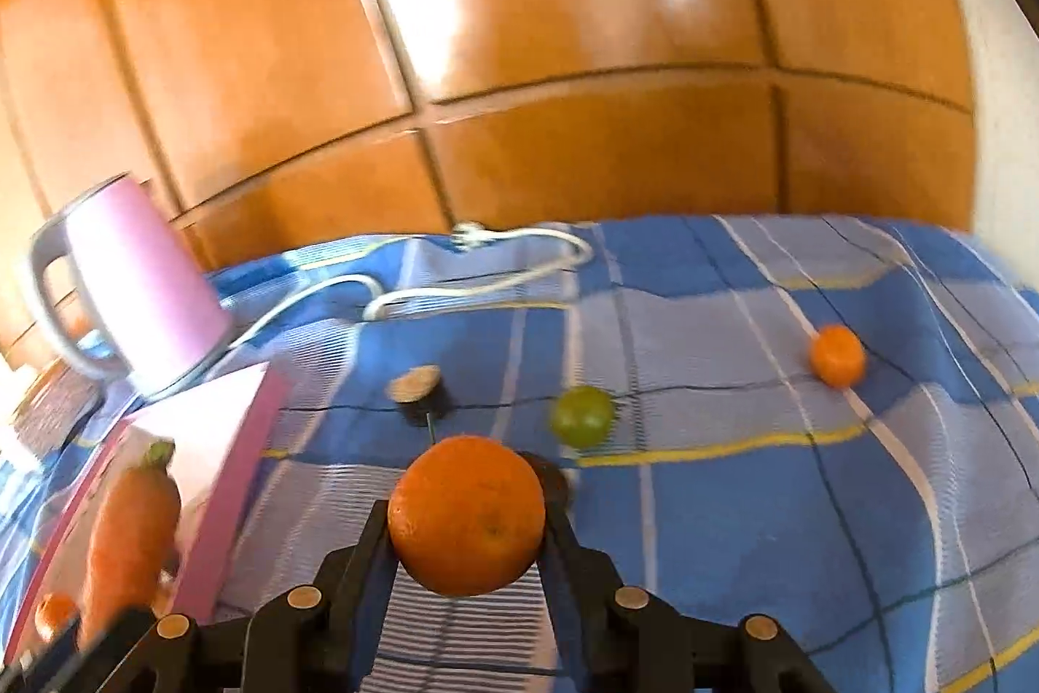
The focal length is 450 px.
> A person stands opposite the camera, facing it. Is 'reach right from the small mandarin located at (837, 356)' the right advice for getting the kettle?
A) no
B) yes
B)
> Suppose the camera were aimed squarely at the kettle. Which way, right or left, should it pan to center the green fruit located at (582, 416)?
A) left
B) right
B)
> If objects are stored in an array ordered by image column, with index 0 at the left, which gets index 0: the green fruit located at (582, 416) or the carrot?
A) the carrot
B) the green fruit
A)
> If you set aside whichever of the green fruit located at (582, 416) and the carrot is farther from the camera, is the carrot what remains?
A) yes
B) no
A)
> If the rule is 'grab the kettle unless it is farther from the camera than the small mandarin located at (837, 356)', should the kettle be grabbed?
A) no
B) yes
A)
